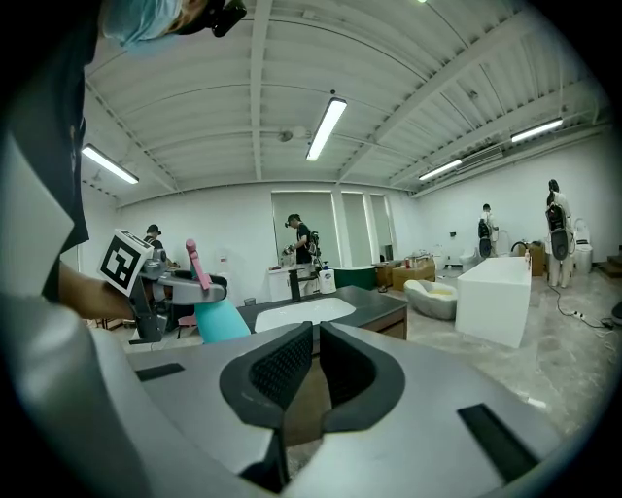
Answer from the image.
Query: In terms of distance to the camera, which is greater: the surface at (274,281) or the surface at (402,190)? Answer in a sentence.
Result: When the surface at (274,281) and the surface at (402,190) are compared by camera distance, the farther is the surface at (402,190).
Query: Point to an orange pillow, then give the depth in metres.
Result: I can't tell, because I don't see any orange pillow.
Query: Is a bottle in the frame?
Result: yep
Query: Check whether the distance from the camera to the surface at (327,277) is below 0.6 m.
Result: nope
